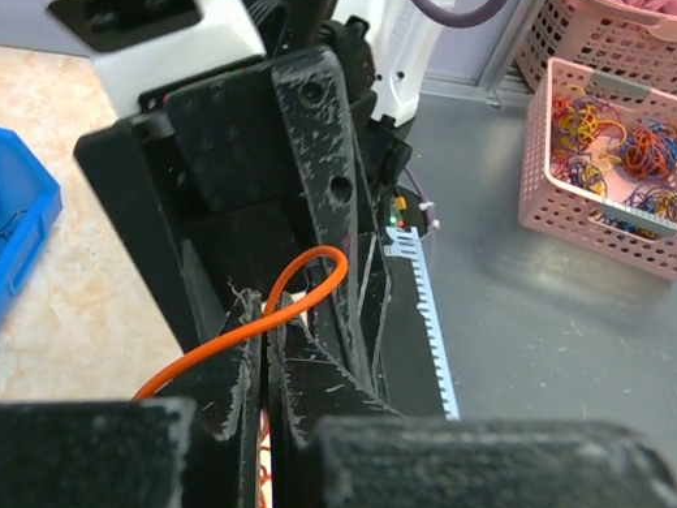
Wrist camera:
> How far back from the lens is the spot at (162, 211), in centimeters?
18.4 cm
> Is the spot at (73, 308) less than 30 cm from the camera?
no
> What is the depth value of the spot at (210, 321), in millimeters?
197 mm
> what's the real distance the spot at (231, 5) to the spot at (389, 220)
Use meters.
0.497 m
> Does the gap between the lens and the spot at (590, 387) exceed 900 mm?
no
